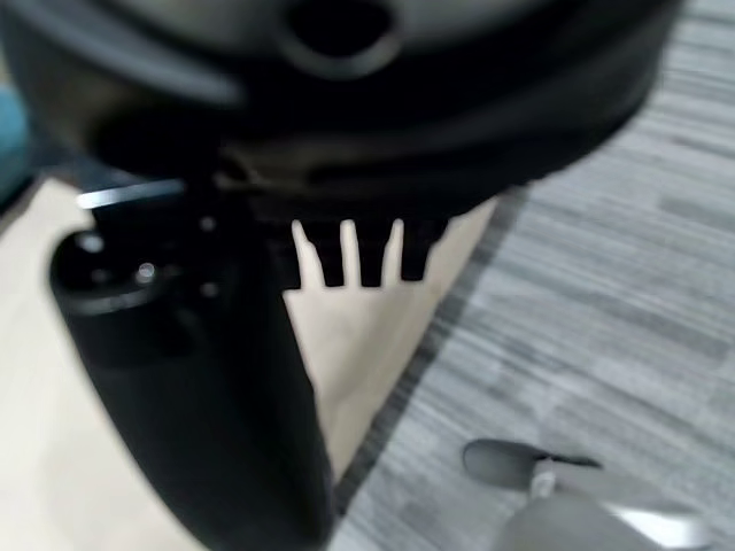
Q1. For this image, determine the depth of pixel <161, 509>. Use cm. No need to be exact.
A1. 23 cm

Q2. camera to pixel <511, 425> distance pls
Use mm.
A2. 579 mm

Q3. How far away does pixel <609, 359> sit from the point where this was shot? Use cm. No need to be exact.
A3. 58 cm

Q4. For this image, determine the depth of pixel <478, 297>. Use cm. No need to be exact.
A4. 67 cm

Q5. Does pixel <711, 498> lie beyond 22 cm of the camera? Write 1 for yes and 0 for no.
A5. 1

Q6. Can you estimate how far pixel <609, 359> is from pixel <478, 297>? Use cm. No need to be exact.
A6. 23 cm

